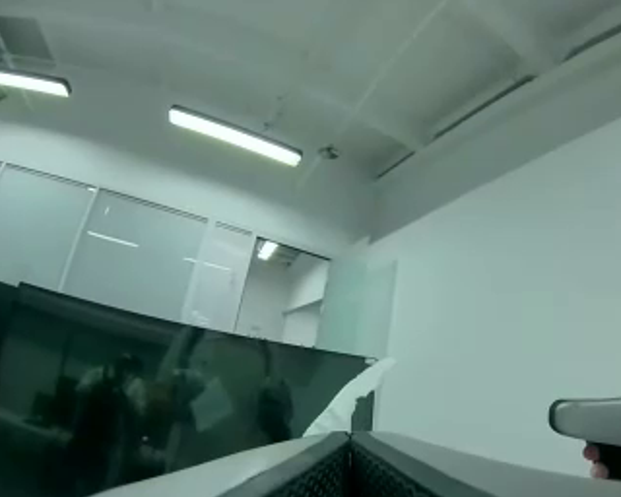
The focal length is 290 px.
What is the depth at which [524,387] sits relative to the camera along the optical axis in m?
1.112

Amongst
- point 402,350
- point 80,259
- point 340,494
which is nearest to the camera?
point 340,494

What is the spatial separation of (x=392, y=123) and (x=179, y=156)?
2196mm

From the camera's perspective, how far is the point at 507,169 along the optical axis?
71.85 inches

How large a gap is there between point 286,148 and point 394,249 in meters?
1.344

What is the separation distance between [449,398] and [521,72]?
2.566 meters

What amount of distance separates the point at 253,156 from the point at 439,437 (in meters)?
3.151

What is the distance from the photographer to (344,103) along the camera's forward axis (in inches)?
102.63

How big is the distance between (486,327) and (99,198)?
3375mm

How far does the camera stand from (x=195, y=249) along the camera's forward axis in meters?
2.797

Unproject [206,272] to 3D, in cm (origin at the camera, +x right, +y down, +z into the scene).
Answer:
(-101.1, 22.1, 278.5)

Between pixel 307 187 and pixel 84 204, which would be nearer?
pixel 84 204

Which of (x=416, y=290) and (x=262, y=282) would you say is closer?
(x=416, y=290)

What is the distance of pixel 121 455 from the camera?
303mm

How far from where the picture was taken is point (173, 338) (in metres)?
0.398

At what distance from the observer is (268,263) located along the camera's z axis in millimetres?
3306

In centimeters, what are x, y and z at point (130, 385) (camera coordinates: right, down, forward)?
(-25.2, 18.0, 34.7)

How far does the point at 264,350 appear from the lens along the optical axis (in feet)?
1.462

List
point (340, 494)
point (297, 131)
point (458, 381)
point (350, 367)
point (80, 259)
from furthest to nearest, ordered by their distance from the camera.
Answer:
point (297, 131) → point (80, 259) → point (458, 381) → point (350, 367) → point (340, 494)

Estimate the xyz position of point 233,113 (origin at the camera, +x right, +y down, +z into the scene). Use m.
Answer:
(-0.821, -1.440, 3.014)

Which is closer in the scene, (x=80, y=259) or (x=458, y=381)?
(x=458, y=381)

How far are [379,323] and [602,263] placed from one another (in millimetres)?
1774

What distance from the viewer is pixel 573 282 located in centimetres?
109.5
